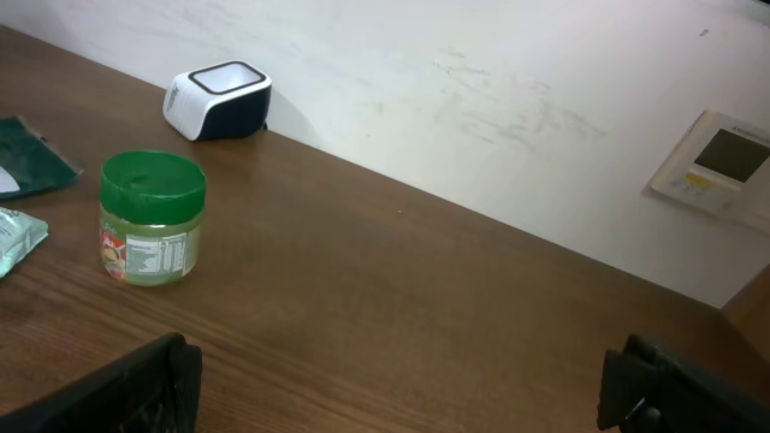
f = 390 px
Placing cropped thumbnails of the green packet seen at (x=36, y=172) and the jar side by side in their original left-to-right order, which would be at the left end, the jar or the green packet seen at (x=36, y=172)? the green packet
After a quarter turn to the left, which edge would the green packet seen at (x=36, y=172) be closer to, the top or bottom? bottom
Is the strip of image to the left of the jar wider than the strip to its right? no
